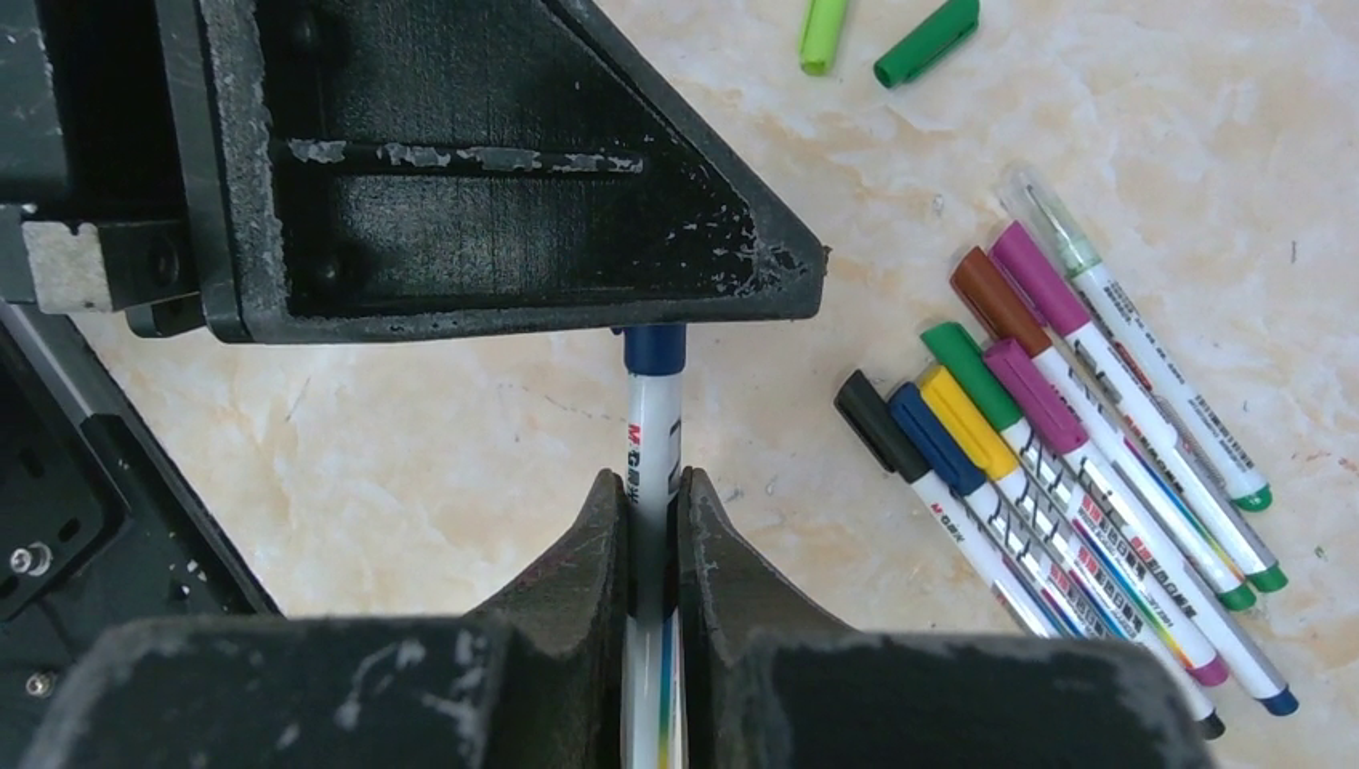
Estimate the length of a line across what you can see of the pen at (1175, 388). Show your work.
Real size: about 13.4 cm
Edge pixels: (1009, 173), (1267, 507)
Apparent size = sqrt((1267 - 1009)^2 + (507 - 173)^2) = 422 px
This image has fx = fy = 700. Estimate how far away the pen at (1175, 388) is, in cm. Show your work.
Depth = focal length * real size / apparent size = 700 * 13.4 / 422 = 22.2 cm
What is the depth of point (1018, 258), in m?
0.232
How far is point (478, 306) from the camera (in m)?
0.096
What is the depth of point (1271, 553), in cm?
21.4
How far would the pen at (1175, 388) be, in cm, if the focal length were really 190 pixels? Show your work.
Depth = focal length * real size / apparent size = 190 * 13.4 / 422 = 6.0 cm
